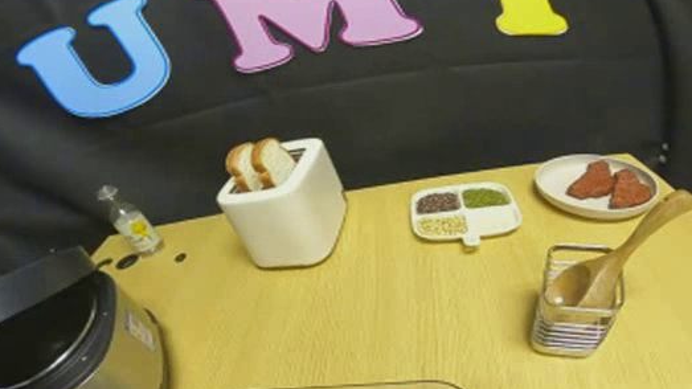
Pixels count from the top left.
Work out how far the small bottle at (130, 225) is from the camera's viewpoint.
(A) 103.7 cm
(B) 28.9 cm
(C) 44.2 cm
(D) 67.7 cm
D
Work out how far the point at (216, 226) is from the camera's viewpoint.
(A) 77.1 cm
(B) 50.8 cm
A
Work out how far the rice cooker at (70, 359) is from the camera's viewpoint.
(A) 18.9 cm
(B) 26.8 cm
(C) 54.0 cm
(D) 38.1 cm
B
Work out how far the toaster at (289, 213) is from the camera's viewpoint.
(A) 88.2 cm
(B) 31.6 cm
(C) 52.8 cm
C
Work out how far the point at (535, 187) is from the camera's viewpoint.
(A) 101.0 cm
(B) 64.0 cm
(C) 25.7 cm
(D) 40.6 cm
B
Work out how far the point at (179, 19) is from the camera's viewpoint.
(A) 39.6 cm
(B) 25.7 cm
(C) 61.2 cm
C
